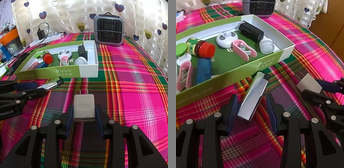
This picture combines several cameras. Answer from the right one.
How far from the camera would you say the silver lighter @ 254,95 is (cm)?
about 12.4 cm
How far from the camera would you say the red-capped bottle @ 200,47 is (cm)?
about 13.7 cm
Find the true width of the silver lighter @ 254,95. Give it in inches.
about 0.8 in
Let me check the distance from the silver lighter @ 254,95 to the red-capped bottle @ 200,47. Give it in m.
about 0.114 m
